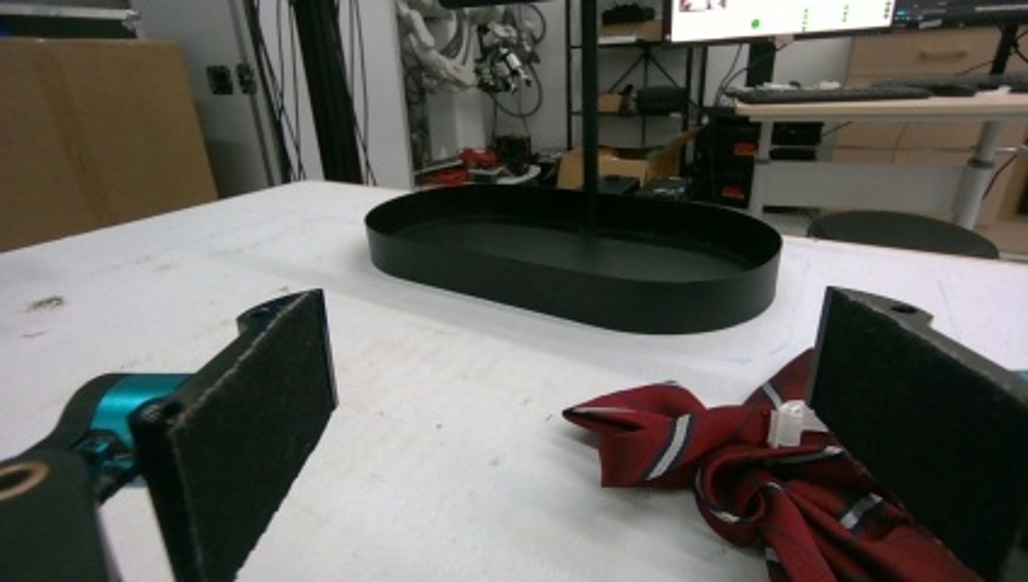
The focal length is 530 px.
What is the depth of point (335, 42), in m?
1.345
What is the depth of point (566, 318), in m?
0.291
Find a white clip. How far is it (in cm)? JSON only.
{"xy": [794, 418], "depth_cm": 16.9}
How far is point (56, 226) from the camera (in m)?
1.549
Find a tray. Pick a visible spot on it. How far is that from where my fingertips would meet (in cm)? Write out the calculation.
Where the fingertips would meet: at (555, 321), depth ≈ 11.2 cm
Tray: at (641, 265), depth ≈ 35.7 cm
Forward = object depth − fingertip depth = 35.7 − 11.2 = 24.5 cm
Right of the fingertips ≈ 7.7 cm
Down from the fingertips ≈ -2.3 cm
Straight-line distance = √(forward² + right² + down²) = √(24.5² + 7.7² + (-2.3)²) = 25.8 cm
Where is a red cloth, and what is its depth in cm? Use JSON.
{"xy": [786, 498], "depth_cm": 14.8}
